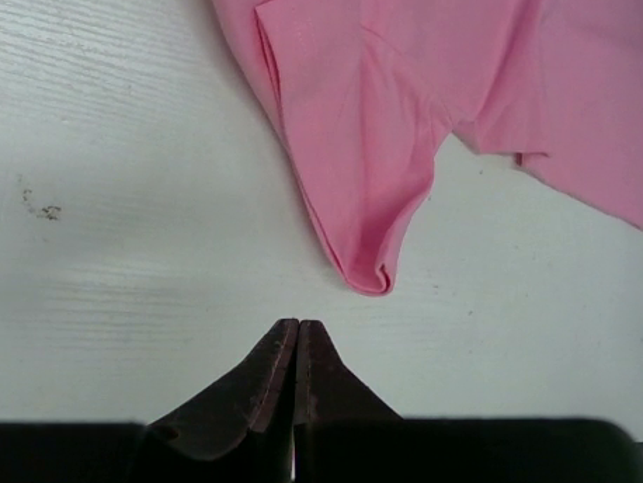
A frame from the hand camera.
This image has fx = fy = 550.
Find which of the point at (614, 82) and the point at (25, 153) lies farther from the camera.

the point at (614, 82)

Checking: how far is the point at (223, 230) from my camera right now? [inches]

10.4 inches

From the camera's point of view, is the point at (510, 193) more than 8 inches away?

yes

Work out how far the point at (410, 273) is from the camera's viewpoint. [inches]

12.6 inches

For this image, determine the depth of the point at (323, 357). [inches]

4.3 inches

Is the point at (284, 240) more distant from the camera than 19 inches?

no

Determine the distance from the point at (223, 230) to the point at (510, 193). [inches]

7.2 inches

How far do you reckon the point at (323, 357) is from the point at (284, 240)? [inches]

6.8 inches

